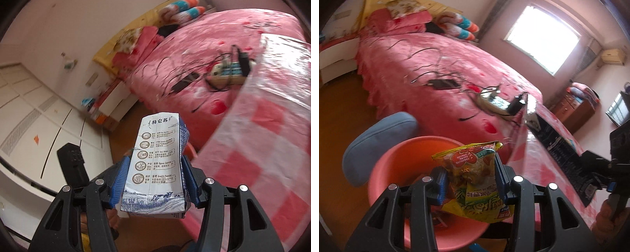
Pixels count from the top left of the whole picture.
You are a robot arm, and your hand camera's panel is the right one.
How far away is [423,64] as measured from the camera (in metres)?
0.478

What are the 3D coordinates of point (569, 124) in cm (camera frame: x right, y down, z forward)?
(145.6, -4.1, 136.0)

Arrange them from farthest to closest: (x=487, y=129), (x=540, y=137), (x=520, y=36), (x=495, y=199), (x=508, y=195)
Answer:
(x=520, y=36), (x=487, y=129), (x=540, y=137), (x=495, y=199), (x=508, y=195)

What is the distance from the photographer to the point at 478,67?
0.792 metres

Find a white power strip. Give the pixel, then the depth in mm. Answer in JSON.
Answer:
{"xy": [494, 103], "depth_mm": 449}

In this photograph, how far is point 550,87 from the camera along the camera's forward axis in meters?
2.156

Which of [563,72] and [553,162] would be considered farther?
[563,72]

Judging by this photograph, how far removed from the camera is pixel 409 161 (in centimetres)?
20.6

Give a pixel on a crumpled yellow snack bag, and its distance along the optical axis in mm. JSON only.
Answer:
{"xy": [475, 184], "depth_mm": 95}

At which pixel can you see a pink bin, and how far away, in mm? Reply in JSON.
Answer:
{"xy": [396, 174], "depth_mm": 177}

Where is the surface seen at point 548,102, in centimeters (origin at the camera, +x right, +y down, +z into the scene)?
(174.0, -56.7, 230.3)

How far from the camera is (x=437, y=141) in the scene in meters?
0.225

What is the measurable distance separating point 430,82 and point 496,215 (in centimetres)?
43.5

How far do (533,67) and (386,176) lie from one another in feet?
9.490

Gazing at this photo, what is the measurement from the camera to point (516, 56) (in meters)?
2.244

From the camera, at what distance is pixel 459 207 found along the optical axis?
0.091 m

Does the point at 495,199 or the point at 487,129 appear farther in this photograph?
the point at 487,129

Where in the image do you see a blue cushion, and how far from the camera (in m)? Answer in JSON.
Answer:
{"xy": [377, 149], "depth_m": 0.197}

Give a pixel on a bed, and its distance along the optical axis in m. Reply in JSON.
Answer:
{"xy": [435, 64], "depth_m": 0.535}

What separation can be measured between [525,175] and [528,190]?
0.130 m

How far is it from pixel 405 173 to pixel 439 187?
186mm

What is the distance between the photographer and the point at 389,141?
0.224 metres
